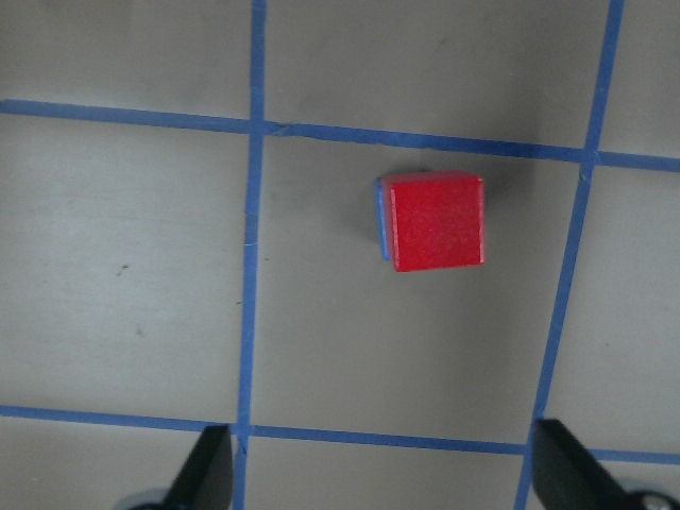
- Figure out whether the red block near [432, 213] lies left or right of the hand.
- I'd say right.
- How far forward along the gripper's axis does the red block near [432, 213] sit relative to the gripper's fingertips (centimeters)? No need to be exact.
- About 14 centimeters along the axis.
